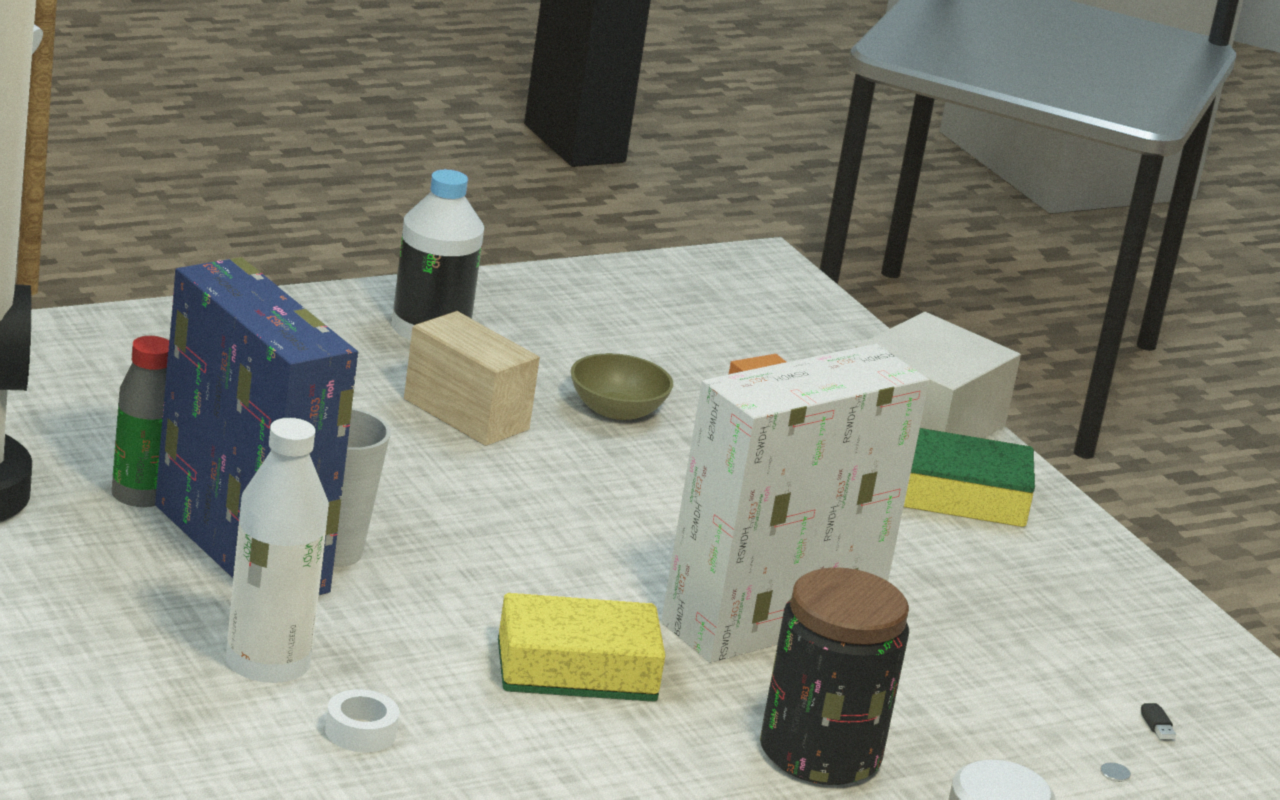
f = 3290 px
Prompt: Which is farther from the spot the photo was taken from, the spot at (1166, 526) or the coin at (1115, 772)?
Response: the spot at (1166, 526)

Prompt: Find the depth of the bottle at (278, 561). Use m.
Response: approx. 2.24 metres

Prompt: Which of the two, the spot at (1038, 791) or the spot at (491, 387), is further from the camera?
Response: the spot at (491, 387)

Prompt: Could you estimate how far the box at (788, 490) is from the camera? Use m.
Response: approx. 2.36 metres

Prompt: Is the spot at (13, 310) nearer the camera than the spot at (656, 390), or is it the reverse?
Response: the spot at (13, 310)

